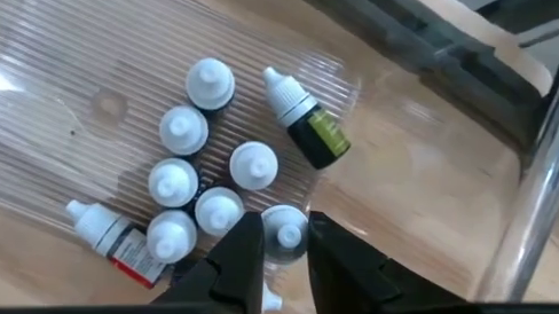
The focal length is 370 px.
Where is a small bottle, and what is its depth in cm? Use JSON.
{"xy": [313, 128], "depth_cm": 14.6}
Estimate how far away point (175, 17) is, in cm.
16.7
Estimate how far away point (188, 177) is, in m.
0.14
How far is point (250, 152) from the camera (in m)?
0.14
